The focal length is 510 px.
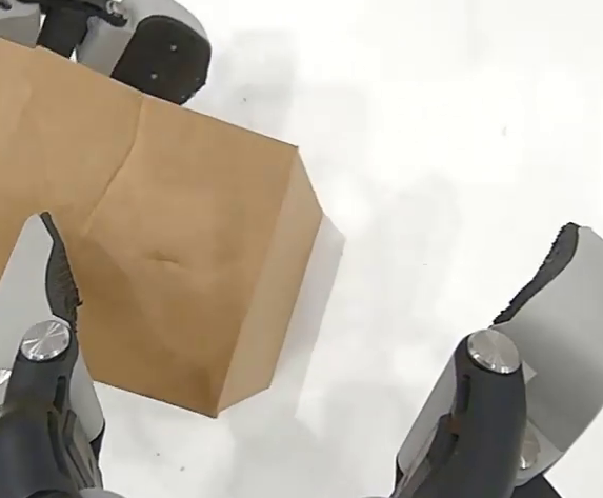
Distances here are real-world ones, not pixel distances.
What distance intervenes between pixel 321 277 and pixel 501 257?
0.07m

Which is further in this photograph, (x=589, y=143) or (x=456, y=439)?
(x=589, y=143)

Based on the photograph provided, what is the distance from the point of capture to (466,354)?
8.5 centimetres

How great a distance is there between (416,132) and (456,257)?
0.06 m

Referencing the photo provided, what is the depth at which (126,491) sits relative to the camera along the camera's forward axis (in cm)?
22.0

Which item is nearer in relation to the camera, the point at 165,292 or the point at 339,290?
the point at 165,292

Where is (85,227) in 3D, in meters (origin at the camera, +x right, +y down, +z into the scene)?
(-0.060, -0.006, 0.135)

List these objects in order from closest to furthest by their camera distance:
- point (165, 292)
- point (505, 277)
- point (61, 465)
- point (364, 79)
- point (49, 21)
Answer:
point (61, 465) → point (165, 292) → point (49, 21) → point (505, 277) → point (364, 79)

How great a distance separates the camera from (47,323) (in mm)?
91

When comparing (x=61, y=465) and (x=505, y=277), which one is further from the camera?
(x=505, y=277)

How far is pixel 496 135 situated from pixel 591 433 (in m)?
0.12

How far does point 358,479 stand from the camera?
0.21m

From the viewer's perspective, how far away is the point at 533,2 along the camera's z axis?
22.6 cm

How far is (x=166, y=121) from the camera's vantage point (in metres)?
0.14

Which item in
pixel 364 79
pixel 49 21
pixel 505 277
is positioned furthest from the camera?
pixel 364 79

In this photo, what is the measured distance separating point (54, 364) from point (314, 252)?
0.15m

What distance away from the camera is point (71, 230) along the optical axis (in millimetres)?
134

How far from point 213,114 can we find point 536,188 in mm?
149

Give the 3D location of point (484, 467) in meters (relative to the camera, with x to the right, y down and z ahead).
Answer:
(0.023, 0.029, 0.071)

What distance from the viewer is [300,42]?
241 millimetres

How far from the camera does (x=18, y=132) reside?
0.13 meters

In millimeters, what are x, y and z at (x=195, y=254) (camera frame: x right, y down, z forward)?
(-31, 1, 143)

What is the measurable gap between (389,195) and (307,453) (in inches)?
4.38
